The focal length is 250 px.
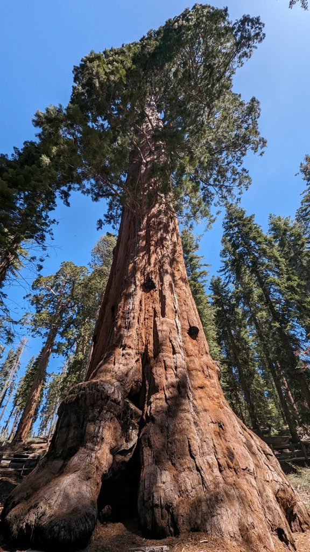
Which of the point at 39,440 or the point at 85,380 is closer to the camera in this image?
the point at 85,380

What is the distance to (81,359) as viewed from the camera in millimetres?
15852

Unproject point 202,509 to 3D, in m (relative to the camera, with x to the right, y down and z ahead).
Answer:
(0.45, 2.24, 2.45)

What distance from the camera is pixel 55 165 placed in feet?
24.9

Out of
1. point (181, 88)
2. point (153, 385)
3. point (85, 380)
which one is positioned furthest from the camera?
point (181, 88)

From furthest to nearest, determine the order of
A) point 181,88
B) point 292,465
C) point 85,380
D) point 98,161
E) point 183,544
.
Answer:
point 292,465 > point 181,88 > point 98,161 > point 85,380 > point 183,544

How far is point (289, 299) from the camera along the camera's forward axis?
54.0 feet

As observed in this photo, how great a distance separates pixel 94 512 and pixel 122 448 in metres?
0.75

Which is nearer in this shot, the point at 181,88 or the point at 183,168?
the point at 183,168

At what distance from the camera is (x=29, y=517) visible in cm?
225

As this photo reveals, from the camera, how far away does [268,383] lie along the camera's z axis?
2733cm

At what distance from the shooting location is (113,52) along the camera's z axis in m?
10.1

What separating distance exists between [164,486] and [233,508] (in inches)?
27.2

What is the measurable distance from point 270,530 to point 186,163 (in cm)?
736

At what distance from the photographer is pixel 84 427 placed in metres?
3.23

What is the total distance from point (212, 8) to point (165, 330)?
11433mm

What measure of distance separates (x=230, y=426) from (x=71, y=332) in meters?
14.8

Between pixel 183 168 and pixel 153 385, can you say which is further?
pixel 183 168

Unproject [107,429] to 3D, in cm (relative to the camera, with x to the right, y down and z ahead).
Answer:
(-60, 192, 320)

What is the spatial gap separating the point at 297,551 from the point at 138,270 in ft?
15.2

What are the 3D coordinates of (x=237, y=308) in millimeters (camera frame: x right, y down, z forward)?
(7073, 2742, 21797)

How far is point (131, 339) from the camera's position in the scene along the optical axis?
4.50 m

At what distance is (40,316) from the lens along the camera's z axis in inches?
655
